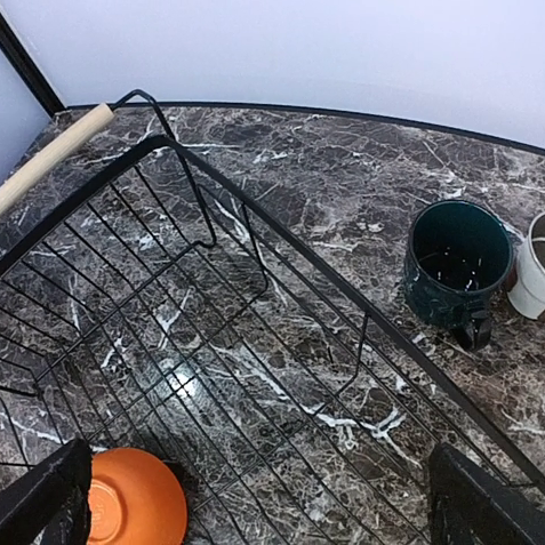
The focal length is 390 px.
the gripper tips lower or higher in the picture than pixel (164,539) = higher
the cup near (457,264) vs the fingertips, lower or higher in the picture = higher
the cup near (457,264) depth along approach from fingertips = 24.3 centimeters
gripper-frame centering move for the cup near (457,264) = right 18.5 centimeters, down 5.1 centimeters
